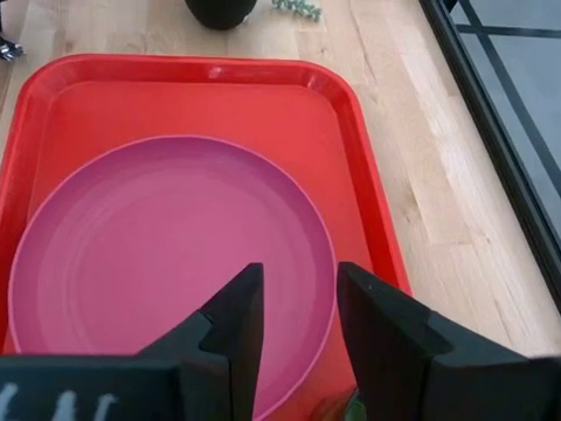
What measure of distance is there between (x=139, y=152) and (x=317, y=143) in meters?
0.185

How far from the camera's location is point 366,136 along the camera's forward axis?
0.402 meters

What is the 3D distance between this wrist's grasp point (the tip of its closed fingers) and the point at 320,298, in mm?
207

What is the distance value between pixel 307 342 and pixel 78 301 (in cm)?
18.1

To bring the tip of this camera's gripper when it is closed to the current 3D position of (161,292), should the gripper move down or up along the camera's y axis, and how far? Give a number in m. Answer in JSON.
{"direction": "down", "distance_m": 0.048}

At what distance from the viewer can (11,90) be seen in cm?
37.7

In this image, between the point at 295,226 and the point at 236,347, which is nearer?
the point at 236,347

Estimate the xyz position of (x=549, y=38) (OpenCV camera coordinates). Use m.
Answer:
(1.484, -0.952, 2.150)

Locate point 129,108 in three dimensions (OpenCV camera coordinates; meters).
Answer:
(-0.160, -0.108, 0.391)

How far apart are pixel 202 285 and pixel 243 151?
125mm

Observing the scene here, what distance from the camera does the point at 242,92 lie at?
0.428 metres

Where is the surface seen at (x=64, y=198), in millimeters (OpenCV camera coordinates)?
(-178, -10, 303)

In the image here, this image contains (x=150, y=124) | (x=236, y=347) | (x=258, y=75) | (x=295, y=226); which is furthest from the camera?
(x=258, y=75)

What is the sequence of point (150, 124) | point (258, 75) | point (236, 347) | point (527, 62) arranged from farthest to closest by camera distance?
point (527, 62) > point (258, 75) > point (150, 124) > point (236, 347)

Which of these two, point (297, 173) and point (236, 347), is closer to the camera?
point (236, 347)

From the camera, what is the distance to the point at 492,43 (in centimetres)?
203.9

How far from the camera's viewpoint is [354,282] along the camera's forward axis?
0.090m

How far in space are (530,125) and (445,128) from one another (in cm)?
166.6

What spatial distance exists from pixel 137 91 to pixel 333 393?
35.3 centimetres

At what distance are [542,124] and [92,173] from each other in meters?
2.071

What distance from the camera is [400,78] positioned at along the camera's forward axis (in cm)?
48.6

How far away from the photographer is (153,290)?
304 mm

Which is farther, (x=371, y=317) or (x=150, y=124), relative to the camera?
(x=150, y=124)

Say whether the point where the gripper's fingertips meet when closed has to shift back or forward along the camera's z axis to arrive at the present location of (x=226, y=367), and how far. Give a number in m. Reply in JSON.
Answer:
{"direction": "back", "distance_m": 0.054}

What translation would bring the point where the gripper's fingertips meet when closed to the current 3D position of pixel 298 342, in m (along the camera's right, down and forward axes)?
(0.009, 0.084, 0.187)

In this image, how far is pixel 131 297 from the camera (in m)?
0.297

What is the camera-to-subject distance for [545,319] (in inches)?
14.37
